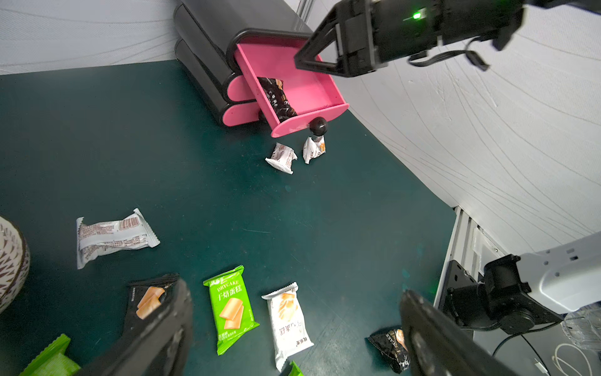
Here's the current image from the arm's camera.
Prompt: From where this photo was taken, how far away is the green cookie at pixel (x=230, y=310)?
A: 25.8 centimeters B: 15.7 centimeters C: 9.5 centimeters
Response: A

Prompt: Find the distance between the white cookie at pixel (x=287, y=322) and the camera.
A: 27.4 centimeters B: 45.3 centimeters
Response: A

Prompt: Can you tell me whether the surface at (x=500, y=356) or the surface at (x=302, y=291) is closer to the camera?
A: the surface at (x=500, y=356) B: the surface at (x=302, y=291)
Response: B

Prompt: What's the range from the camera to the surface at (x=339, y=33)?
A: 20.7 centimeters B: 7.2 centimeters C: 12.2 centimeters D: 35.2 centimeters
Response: A

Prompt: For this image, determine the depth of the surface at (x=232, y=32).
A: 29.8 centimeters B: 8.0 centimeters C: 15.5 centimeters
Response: A

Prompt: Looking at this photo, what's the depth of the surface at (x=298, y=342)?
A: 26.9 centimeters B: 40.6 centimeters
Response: A

